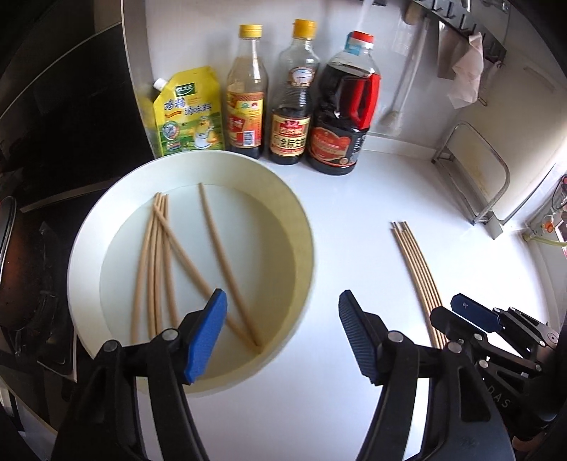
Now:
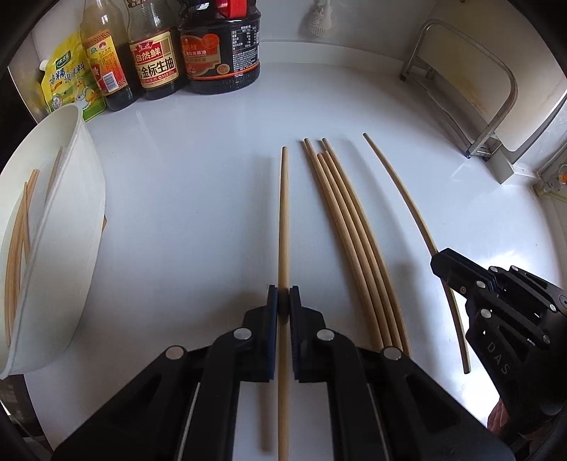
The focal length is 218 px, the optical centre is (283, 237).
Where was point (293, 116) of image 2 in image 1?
[383, 203]
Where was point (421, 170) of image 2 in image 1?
[446, 238]
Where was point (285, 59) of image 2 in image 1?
[363, 147]
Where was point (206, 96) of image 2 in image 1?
[325, 175]
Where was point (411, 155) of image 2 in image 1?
[441, 229]
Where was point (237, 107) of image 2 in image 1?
[350, 191]
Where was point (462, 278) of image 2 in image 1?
moved
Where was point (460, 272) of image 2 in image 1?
moved
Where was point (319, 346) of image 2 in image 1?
on the gripper
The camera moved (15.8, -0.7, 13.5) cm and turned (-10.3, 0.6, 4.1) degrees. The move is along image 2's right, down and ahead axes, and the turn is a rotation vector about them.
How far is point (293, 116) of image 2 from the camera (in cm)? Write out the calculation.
In image 1: (383, 203)
Lens distortion: too large to triangulate
Estimated depth ≈ 20.7 cm
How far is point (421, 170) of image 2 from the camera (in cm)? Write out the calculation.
In image 1: (446, 238)
Lens distortion: too large to triangulate
Estimated depth ≈ 19.5 cm
